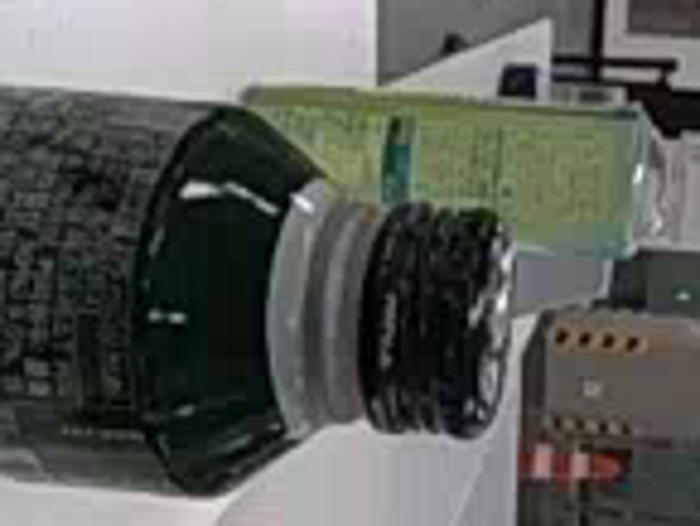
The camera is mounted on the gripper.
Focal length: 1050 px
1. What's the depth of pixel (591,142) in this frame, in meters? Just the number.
0.353
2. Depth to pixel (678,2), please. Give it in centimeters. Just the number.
1033.4
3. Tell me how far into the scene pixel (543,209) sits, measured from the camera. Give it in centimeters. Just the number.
35.8
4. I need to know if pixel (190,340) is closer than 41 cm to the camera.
Yes.
